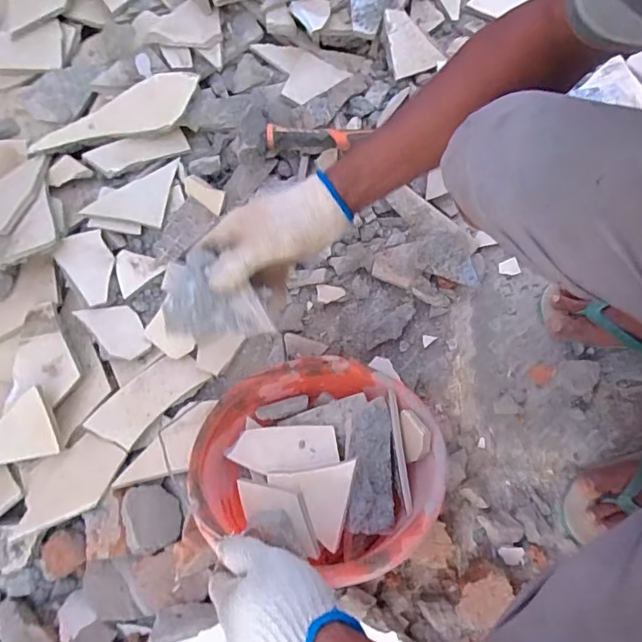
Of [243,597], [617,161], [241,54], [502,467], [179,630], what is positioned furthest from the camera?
[241,54]

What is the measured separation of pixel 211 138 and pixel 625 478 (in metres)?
0.748

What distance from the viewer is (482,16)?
0.785 meters

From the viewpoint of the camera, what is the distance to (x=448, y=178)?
1.191 feet

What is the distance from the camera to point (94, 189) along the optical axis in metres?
0.688

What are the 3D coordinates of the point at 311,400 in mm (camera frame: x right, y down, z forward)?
(-10, 96, 573)

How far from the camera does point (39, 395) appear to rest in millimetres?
598

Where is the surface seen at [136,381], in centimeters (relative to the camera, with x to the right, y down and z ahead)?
(-24.3, 8.0, 65.2)

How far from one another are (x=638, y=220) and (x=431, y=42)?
1.868 feet

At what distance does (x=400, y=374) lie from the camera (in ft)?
2.167

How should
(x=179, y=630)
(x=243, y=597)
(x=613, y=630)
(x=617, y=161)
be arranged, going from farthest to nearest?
(x=179, y=630)
(x=243, y=597)
(x=617, y=161)
(x=613, y=630)

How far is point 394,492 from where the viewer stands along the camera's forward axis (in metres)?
0.516

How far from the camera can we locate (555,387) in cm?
63.6

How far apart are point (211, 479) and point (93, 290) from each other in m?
0.324

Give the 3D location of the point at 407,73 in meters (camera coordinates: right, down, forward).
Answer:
(0.136, -0.388, 0.728)

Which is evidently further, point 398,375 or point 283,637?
point 398,375

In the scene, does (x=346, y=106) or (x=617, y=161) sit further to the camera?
(x=346, y=106)

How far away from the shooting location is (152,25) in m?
0.659

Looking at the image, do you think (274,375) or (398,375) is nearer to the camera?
(274,375)

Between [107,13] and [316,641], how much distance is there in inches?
31.44

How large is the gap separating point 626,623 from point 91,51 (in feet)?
2.841

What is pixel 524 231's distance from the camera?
0.355m

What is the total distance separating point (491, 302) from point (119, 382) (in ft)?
1.755
